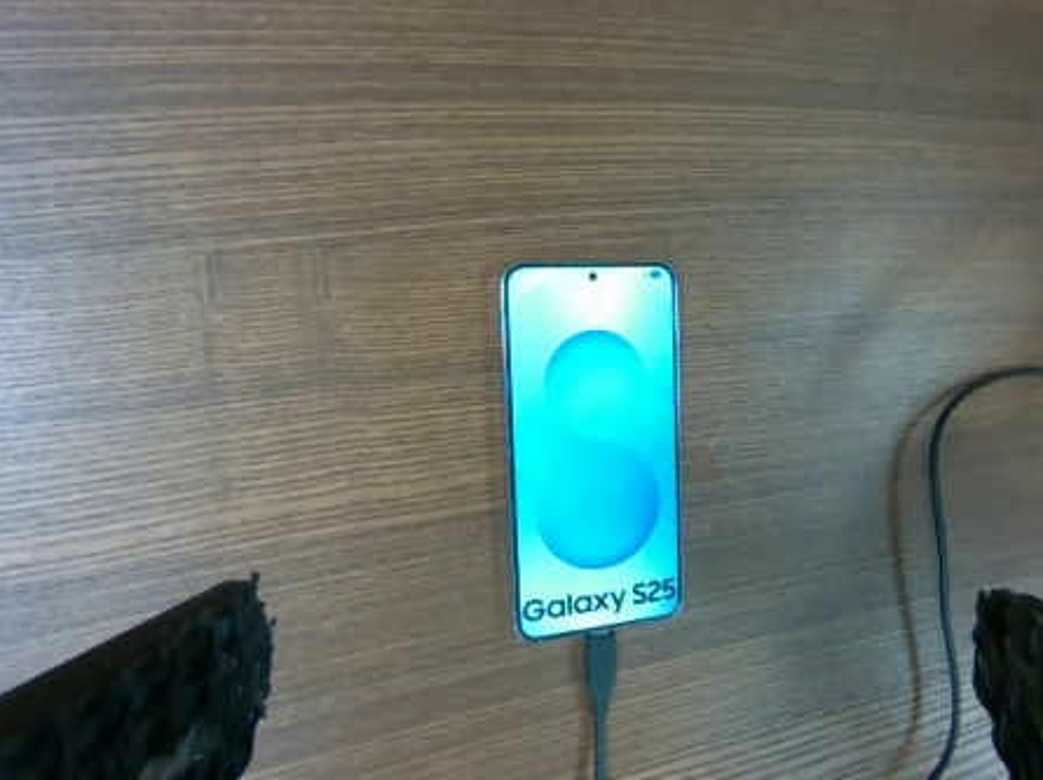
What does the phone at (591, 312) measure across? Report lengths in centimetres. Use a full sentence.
Width-wise, the phone at (591, 312) comes in at 6.9 centimetres.
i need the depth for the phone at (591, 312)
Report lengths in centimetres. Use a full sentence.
In this image, the depth of the phone at (591, 312) is roughly 29.5 centimetres.
